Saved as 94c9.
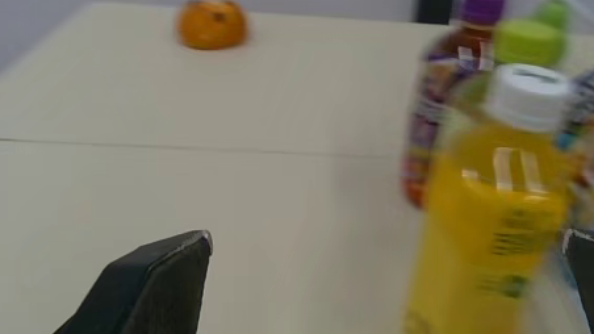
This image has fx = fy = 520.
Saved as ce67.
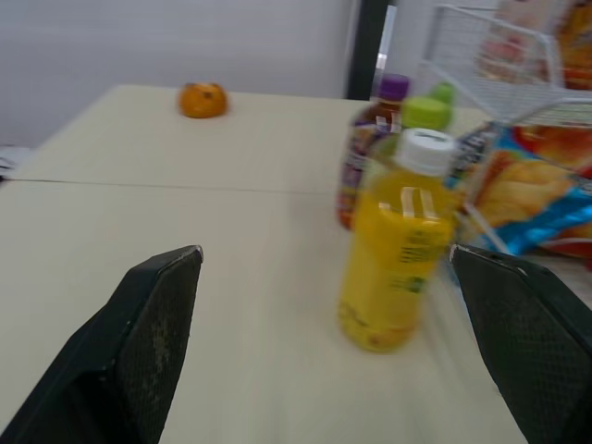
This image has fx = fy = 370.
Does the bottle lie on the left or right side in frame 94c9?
right

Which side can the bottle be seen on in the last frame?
right

